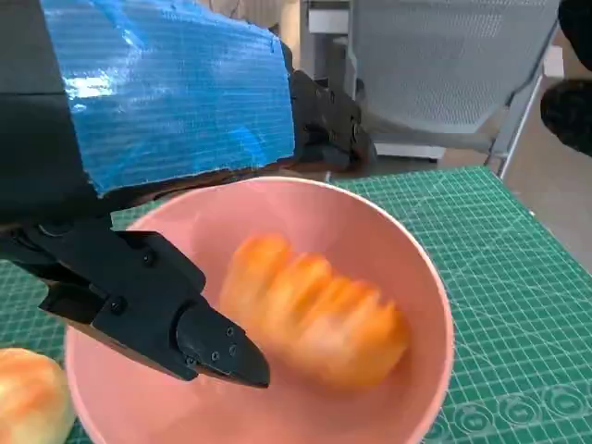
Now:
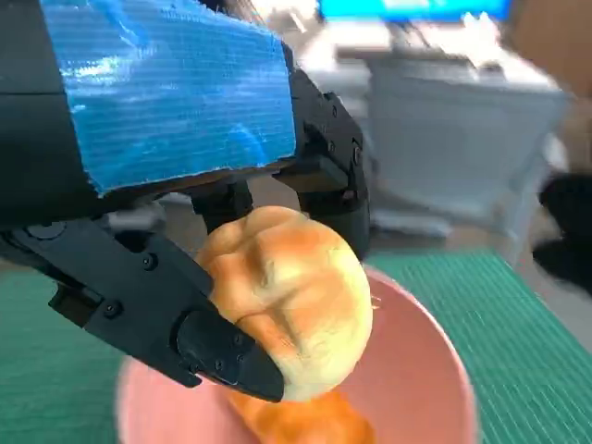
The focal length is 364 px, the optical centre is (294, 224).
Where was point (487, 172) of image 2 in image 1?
[481, 89]
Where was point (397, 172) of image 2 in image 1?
[387, 95]
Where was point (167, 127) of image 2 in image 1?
on the gripper
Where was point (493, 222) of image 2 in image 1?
[487, 145]
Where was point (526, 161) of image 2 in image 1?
[523, 74]
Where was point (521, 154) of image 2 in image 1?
[518, 67]
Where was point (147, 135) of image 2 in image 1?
on the gripper
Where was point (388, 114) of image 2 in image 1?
[375, 28]
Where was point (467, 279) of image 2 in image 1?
[454, 194]
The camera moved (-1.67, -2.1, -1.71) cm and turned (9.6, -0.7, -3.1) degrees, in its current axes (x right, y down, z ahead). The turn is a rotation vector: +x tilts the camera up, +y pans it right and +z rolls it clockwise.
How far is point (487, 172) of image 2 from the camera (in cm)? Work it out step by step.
Same point in image 1: (481, 89)
Lens distortion: small
Corrected for the turn = (481, 89) rotated by (-9.6, 0.7, 3.1) degrees = (483, 164)
Parallax in y = 164 - 172 = -8 px, too small to triangulate
Depth ≈ 100.2 cm
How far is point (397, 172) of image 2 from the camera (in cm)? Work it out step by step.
Same point in image 1: (387, 95)
Lens distortion: small
Corrected for the turn = (387, 95) rotated by (-9.6, 0.7, 3.1) degrees = (393, 165)
Parallax in y = 165 - 172 = -7 px, too small to triangulate
Depth ≈ 106.5 cm
